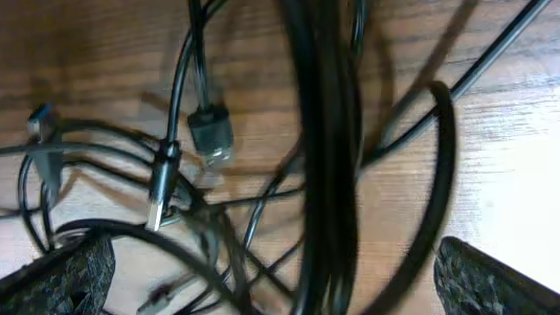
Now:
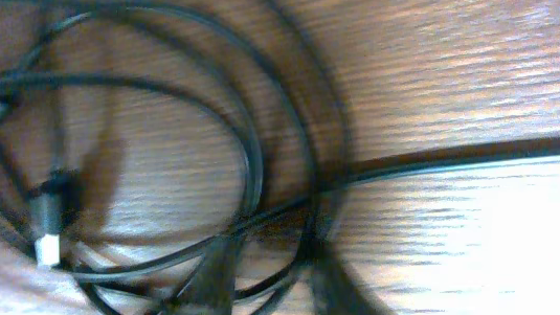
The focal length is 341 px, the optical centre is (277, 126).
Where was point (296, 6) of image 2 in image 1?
out of view
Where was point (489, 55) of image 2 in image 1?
out of view
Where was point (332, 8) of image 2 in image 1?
out of view
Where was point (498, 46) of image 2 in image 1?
out of view
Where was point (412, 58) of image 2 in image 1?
out of view
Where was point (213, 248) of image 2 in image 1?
on the gripper
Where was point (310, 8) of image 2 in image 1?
out of view
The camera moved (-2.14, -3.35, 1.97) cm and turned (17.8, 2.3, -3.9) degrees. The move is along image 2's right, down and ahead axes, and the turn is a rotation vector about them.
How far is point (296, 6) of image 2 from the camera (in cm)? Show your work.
Match in image 1: out of view, so can't triangulate
Depth ≈ 8.8 cm
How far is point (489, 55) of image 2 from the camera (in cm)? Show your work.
Match in image 1: out of view, so can't triangulate
Depth ≈ 7.9 cm
